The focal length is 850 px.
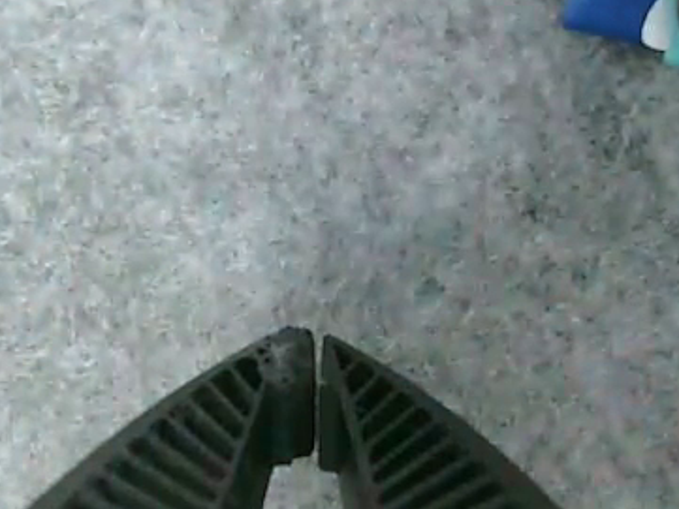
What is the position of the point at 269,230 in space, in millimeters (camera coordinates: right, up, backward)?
(-11, 4, -140)

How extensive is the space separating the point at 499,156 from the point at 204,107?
50 mm

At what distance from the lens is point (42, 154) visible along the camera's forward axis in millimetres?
143

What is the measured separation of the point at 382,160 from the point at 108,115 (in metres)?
0.046

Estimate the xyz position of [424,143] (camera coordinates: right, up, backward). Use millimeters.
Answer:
(14, 18, -139)

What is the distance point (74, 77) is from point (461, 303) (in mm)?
75

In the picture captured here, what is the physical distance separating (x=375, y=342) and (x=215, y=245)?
3.1cm

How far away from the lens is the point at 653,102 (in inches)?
5.38

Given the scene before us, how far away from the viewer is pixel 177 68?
0.466 feet

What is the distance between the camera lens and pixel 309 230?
13.9 centimetres

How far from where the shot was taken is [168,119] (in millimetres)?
142

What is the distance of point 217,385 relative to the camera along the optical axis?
0.117 metres

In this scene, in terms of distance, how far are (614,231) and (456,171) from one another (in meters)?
0.027

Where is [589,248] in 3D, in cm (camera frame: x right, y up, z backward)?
(4.1, 0.1, -13.6)

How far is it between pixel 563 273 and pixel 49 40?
0.308 feet

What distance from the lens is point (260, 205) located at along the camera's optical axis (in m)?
0.140

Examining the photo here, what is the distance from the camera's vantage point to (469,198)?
13.8cm

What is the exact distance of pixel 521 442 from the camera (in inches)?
5.32
